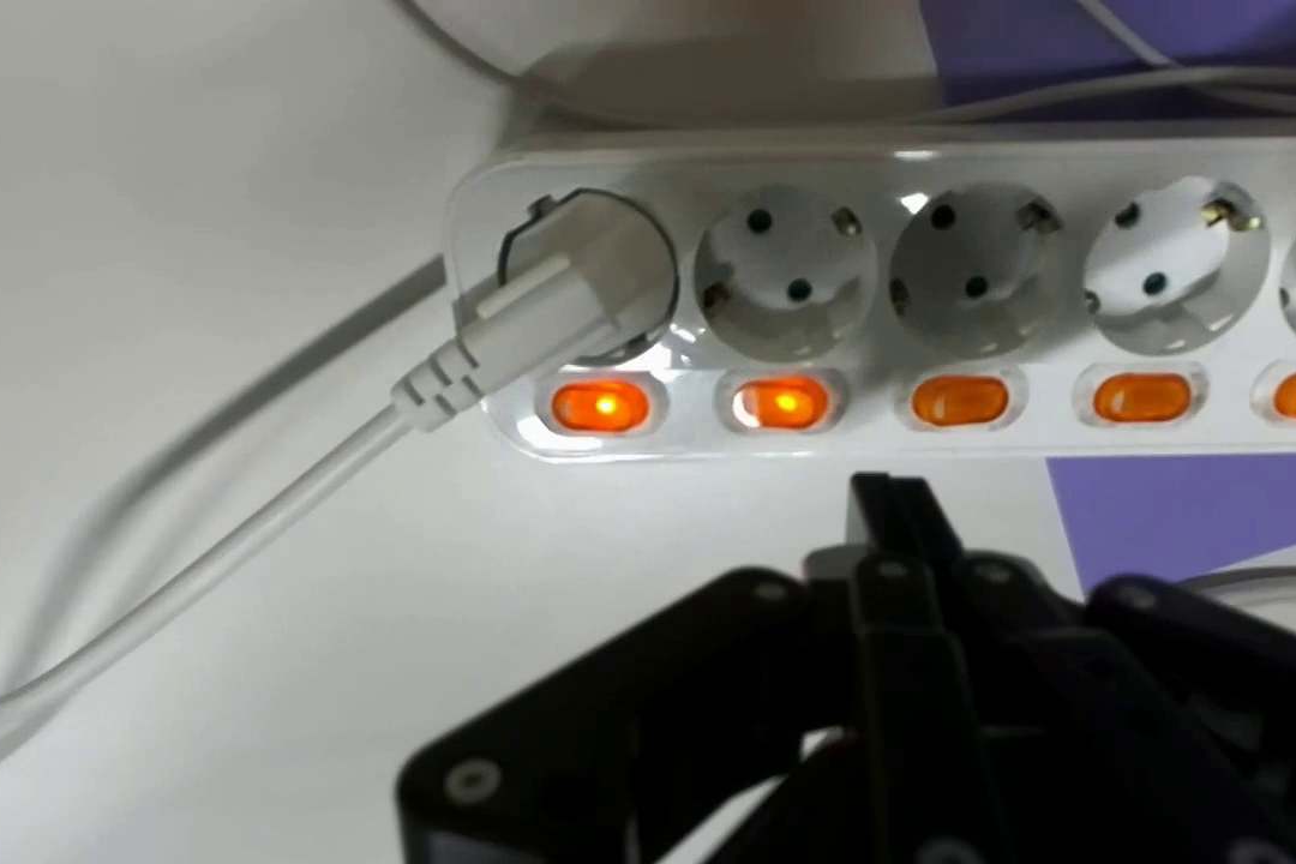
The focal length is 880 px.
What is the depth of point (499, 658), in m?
0.285
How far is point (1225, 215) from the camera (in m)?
0.198
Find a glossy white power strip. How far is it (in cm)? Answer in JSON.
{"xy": [1293, 160], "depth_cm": 17.9}
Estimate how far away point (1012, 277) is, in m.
0.206
